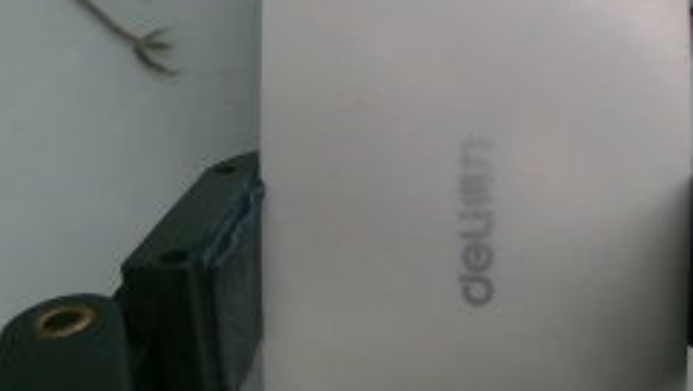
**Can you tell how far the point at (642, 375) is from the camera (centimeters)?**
8.5 centimeters

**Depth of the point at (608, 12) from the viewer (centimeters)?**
8.5 centimeters

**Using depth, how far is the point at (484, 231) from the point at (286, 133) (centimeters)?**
3.1 centimeters

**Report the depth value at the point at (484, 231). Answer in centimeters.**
8.7 centimeters

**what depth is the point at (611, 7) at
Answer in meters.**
0.085 meters

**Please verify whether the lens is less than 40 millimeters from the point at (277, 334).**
Nope

